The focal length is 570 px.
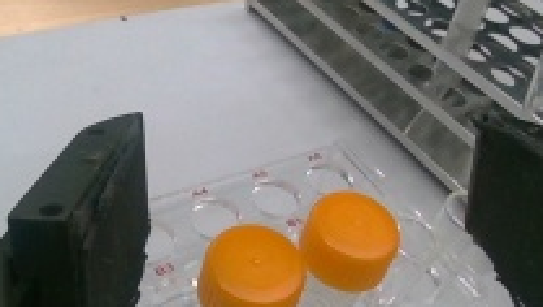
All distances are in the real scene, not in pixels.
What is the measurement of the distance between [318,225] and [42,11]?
14.40 inches

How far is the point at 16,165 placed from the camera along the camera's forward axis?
0.907 feet

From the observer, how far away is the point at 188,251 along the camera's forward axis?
17.6 cm

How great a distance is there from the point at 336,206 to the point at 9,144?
21.8 cm

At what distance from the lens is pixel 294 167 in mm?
211

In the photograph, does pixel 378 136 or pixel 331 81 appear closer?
pixel 378 136

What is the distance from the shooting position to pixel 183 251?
0.176 metres

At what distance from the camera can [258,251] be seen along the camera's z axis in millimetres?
115

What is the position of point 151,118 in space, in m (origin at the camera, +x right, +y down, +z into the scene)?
(-0.069, -0.020, 0.321)

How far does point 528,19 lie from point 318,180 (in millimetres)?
206

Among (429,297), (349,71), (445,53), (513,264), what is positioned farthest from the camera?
(349,71)

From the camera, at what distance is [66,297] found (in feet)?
0.240

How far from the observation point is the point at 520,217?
0.095 meters

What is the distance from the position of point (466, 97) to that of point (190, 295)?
0.195m

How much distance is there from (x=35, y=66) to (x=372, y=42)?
0.205 meters

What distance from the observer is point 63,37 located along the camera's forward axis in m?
0.361

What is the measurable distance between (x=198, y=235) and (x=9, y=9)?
1.035 ft

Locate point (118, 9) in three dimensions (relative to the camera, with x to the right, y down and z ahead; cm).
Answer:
(-12.1, -11.4, 43.8)

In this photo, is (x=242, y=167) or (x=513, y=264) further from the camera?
(x=242, y=167)

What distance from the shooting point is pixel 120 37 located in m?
0.373

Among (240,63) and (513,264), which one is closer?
(513,264)

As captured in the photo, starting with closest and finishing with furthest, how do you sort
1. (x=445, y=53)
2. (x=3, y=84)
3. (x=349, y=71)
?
(x=445, y=53)
(x=3, y=84)
(x=349, y=71)

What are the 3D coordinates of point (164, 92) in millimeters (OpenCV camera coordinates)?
(-65, -37, 342)
